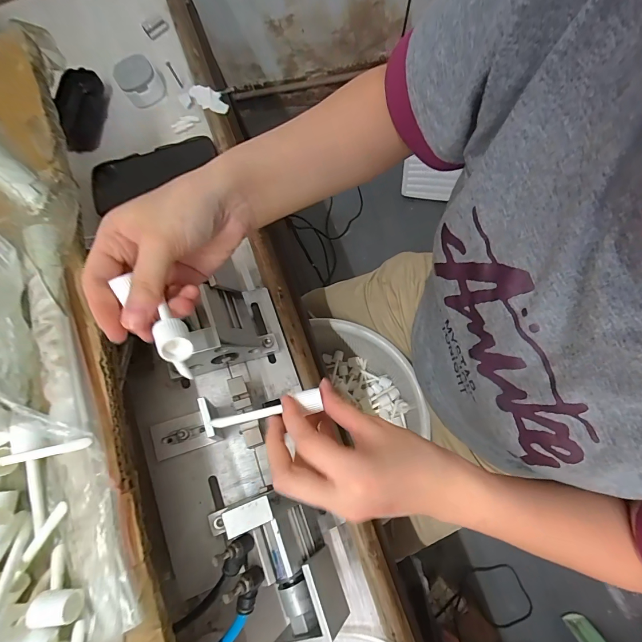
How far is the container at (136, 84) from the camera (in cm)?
46.7
